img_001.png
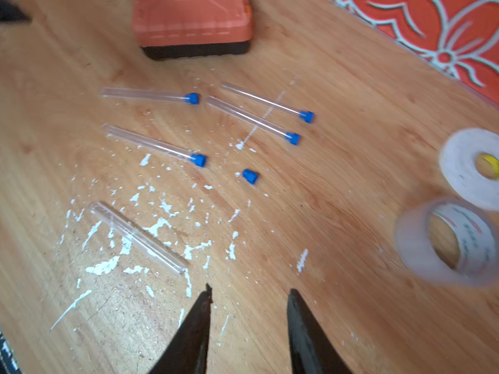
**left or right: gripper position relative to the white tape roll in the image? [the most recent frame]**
left

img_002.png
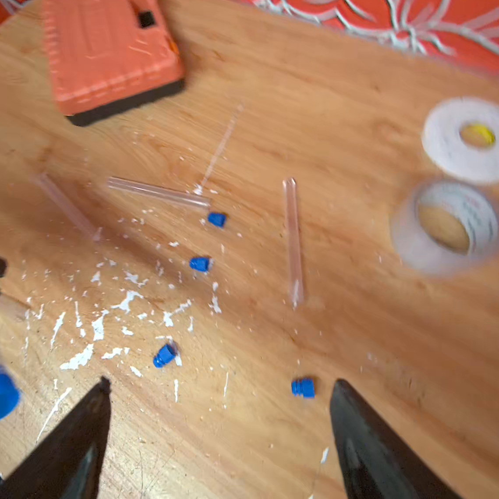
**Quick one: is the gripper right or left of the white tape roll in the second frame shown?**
left

